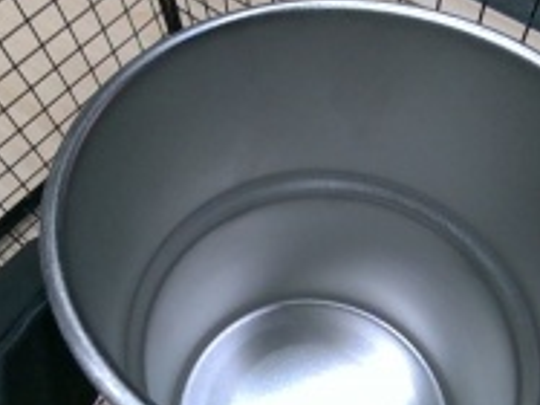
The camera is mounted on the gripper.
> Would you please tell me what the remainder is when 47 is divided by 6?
The remainder is 5.
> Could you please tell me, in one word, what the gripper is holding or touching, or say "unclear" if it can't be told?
Unclear
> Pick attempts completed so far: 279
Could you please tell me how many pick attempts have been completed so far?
279 pick attempts
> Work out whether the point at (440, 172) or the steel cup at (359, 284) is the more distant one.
steel cup at (359, 284)
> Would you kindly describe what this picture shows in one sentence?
The picture looks down into an empty, round, grey metal container with a shiny rim, with dark wire mesh behind it.
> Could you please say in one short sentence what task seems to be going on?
The camera seems to be looking into an empty metal container, but the exact task isn't clear.
